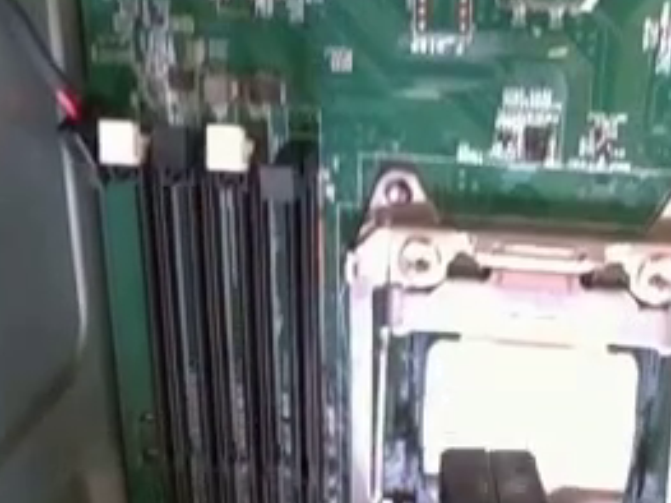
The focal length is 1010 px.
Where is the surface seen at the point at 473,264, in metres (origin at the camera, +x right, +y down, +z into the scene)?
(0.027, 0.002, 0.198)

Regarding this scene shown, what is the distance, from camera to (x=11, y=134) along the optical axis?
18.5cm

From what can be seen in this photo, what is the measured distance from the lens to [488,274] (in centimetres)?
19.8

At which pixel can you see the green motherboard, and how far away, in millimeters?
(618, 6), 177 millimeters

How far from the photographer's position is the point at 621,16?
0.178 meters

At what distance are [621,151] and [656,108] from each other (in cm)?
1.1

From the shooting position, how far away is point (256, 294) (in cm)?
21.3

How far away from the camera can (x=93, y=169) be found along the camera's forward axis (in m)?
0.200

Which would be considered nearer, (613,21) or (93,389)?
(613,21)

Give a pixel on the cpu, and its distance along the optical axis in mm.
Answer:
[531, 397], 204 mm

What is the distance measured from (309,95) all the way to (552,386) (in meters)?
0.076

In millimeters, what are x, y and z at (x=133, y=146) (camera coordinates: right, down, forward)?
(-37, -19, 188)

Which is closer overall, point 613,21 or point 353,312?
point 613,21

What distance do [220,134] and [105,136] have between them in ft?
0.072

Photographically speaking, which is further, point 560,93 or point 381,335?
point 381,335

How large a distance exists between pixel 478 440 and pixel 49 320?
91 mm

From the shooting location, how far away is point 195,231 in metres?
0.209

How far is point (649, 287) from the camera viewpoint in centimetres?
19.0

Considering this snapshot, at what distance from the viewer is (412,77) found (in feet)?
0.626
